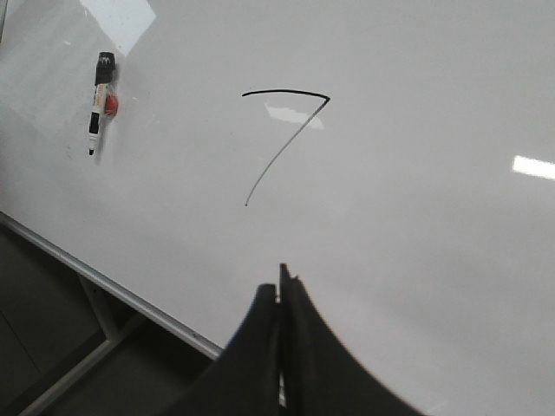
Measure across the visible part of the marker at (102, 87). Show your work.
True span ≈ 13.3 cm
Edge pixels: (96, 145), (107, 52)
Span in the image = sqrt((107 - 96)^2 + (145 - 52)^2) = 94 px
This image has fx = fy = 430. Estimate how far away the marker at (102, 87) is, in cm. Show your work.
Distance = focal length * true span / span in the image = 430 * 13.3 / 94 = 60.8 cm
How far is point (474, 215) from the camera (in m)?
0.356
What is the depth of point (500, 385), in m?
0.346
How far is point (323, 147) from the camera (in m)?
0.437
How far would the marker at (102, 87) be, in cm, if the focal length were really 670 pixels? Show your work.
Distance = focal length * true span / span in the image = 670 * 13.3 / 94 = 94.8 cm
